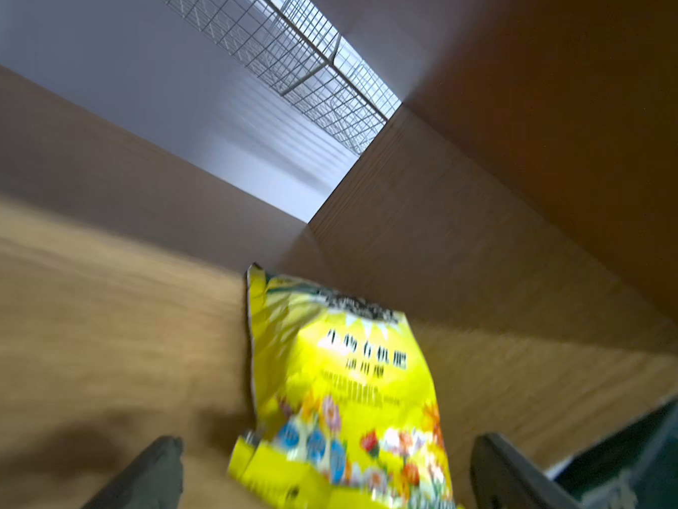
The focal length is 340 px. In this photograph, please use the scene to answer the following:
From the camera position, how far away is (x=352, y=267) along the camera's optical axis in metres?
0.279

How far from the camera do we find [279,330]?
0.137 metres

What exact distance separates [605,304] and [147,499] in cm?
19.4

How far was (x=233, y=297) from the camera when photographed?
19.0 cm

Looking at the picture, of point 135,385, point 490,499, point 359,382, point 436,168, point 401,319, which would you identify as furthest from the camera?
point 436,168

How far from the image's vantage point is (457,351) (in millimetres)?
209

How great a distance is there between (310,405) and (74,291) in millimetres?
102

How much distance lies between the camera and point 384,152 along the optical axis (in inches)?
11.08

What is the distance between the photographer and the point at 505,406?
0.615 feet

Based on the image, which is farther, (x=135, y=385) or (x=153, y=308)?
(x=153, y=308)

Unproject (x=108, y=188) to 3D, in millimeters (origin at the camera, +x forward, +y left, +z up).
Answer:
(183, 129, 34)

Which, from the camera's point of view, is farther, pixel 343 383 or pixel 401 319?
pixel 401 319

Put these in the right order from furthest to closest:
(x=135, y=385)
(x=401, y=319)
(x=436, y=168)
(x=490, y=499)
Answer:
(x=436, y=168) > (x=401, y=319) > (x=135, y=385) > (x=490, y=499)

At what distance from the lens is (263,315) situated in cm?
14.6

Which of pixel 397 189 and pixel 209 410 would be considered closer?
pixel 209 410

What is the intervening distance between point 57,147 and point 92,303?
0.104 m

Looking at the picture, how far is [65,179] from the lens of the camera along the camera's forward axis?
6.50 inches

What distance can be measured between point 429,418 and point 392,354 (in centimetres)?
2.9

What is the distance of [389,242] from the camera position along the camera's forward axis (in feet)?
0.849

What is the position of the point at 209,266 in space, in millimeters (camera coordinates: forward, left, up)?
(196, 77, -7)

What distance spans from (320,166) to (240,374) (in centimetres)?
46.4

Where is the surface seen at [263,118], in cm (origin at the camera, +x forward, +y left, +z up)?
(48.3, 11.0, 18.2)

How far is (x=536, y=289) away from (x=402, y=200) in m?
0.108
